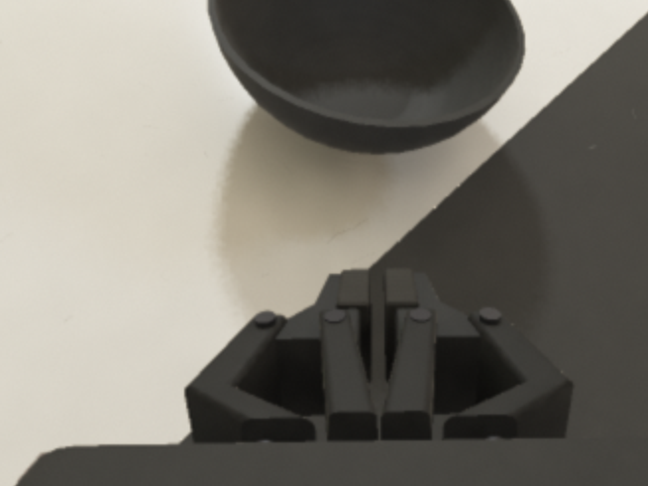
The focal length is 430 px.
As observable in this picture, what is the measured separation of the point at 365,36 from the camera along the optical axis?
0.741 feet

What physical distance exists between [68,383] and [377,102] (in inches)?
6.56

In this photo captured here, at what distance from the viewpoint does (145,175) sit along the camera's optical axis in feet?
0.62

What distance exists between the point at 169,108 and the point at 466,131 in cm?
14.5

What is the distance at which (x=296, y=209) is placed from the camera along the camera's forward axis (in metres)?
0.18

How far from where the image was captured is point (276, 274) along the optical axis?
0.562ft

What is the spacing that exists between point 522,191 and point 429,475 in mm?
168

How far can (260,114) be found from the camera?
205mm

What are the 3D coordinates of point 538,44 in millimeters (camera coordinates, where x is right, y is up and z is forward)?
(135, 125, 242)

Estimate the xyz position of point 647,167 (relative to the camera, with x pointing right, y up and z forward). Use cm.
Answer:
(17.2, 4.0, 20.5)

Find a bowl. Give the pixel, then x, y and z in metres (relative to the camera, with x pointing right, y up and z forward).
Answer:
[363, 34], at (0.023, 0.116, 0.226)

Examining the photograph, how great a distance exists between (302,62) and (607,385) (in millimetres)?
199

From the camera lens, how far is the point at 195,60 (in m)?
0.22

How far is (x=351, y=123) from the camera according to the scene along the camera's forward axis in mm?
142

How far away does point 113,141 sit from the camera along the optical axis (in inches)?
7.65
